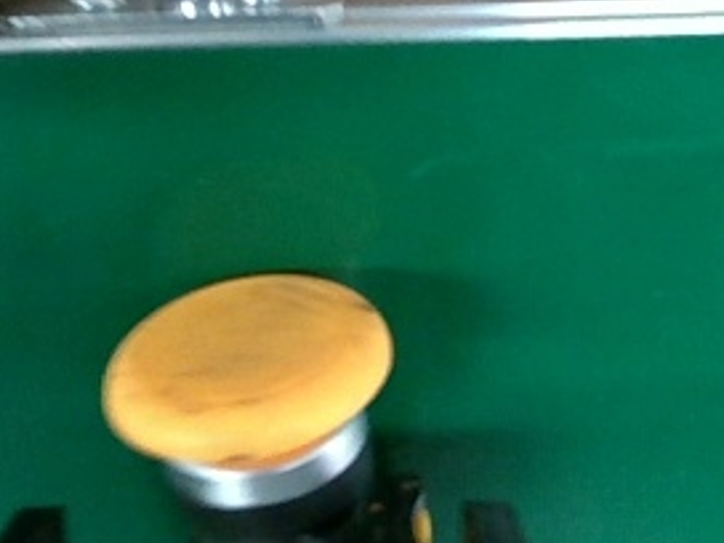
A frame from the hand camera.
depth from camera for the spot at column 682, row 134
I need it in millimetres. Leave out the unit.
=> 148
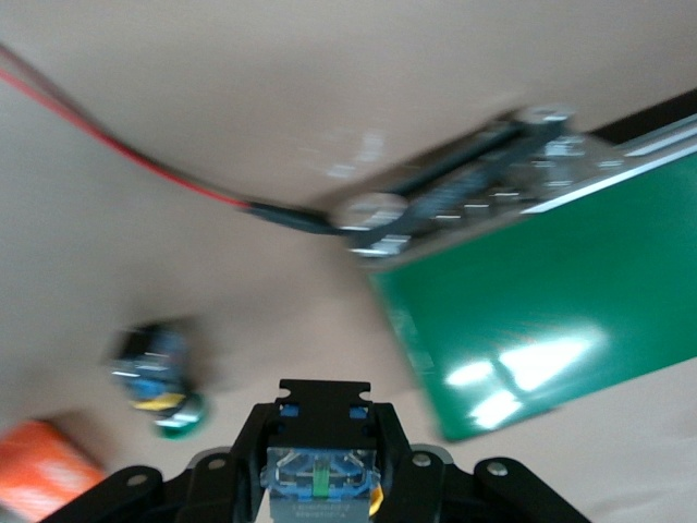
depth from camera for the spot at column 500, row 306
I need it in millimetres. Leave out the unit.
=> 220
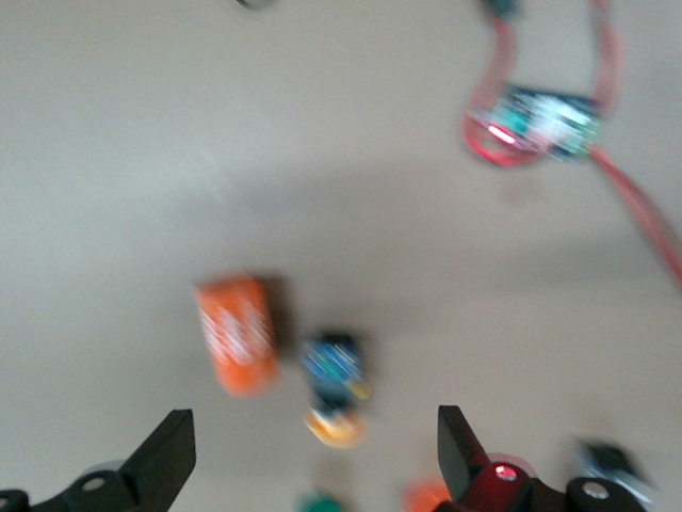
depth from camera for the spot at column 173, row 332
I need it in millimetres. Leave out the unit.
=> 358
